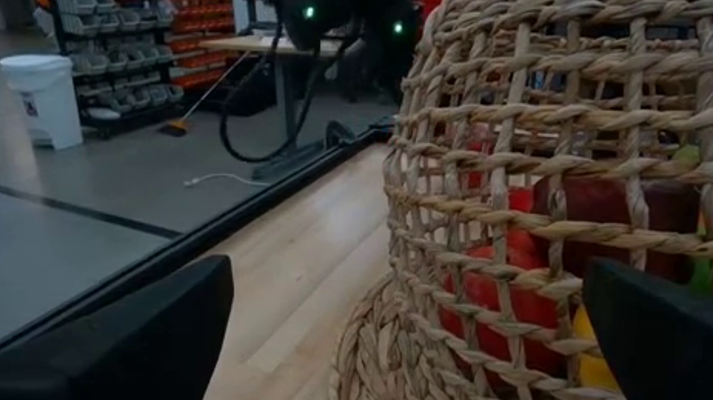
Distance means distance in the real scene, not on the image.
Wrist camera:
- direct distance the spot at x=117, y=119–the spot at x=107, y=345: 426.4 centimetres
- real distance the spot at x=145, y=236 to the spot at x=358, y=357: 234.6 centimetres
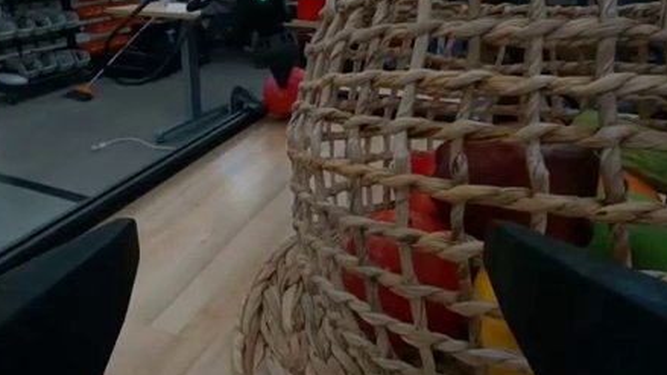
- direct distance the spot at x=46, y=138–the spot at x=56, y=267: 340.1 centimetres
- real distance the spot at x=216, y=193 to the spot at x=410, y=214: 33.8 centimetres
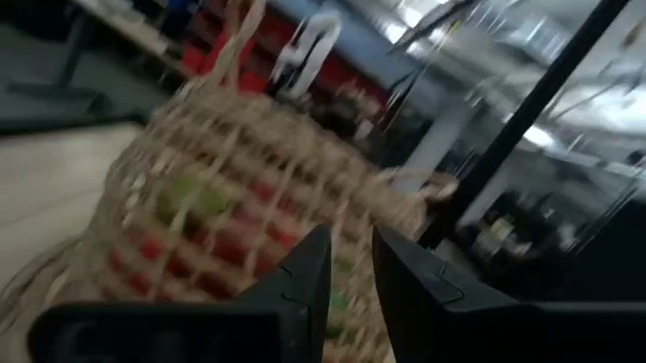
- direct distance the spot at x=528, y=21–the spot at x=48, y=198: 401.4 centimetres
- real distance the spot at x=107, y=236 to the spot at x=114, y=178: 4.2 centimetres
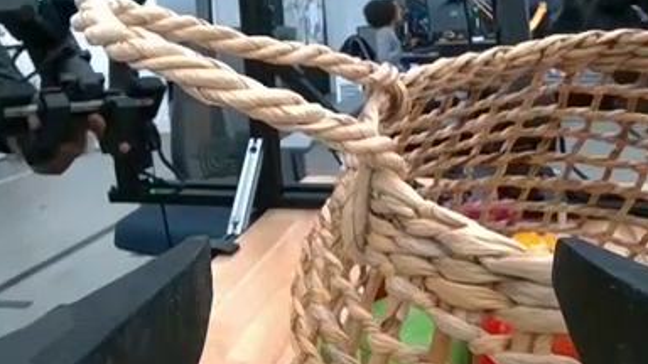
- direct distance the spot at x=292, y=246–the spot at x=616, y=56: 44.7 centimetres
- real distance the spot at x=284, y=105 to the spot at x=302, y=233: 57.9 centimetres
